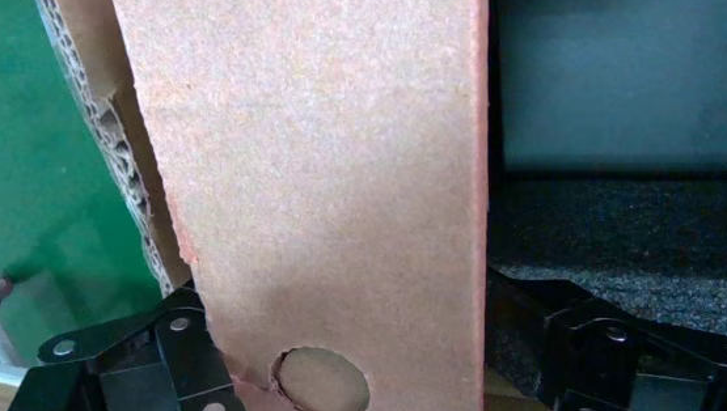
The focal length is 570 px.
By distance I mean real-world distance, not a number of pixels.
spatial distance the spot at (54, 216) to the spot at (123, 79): 61.6 inches
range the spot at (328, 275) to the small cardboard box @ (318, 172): 0.9 inches
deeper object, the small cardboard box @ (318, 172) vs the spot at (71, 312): The spot at (71, 312)
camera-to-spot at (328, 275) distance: 4.5 inches
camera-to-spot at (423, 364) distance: 4.7 inches
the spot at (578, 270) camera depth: 11.5 inches
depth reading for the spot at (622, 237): 12.1 inches
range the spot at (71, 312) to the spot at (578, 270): 71.3 inches
